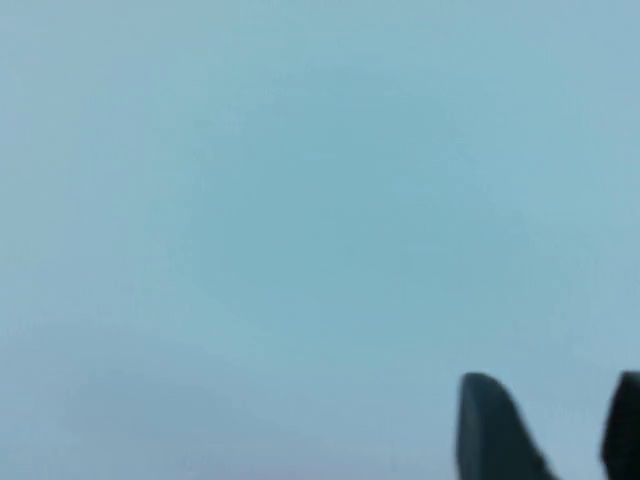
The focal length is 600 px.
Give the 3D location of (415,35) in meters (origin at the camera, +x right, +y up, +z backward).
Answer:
(0.061, 0.137, -0.383)

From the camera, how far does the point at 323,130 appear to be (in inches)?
15.58

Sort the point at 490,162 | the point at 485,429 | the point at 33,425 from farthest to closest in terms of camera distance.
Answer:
the point at 33,425
the point at 490,162
the point at 485,429

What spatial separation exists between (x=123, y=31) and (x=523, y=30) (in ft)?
0.84

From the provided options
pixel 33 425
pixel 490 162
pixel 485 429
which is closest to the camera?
pixel 485 429

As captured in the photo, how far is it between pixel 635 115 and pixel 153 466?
402mm

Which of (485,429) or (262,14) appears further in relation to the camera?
(262,14)

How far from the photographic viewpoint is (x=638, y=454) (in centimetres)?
11.2

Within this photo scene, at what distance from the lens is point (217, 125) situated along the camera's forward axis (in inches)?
15.87

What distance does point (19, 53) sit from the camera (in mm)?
412

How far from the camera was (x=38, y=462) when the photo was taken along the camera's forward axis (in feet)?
1.54

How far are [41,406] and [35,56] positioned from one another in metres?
0.25

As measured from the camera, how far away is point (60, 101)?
413 mm

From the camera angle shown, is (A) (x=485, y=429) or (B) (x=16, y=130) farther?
(B) (x=16, y=130)

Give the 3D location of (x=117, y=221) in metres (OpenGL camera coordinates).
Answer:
(-0.139, 0.022, -0.421)

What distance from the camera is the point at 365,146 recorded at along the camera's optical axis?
39.4 cm

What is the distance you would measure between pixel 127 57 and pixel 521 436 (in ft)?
1.26

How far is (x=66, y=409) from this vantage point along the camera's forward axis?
0.45 metres

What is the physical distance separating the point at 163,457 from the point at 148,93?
0.26m

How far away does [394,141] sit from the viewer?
1.286 feet

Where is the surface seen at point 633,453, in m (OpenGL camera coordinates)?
(0.058, -0.037, -0.113)

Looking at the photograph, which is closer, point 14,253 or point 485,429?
point 485,429
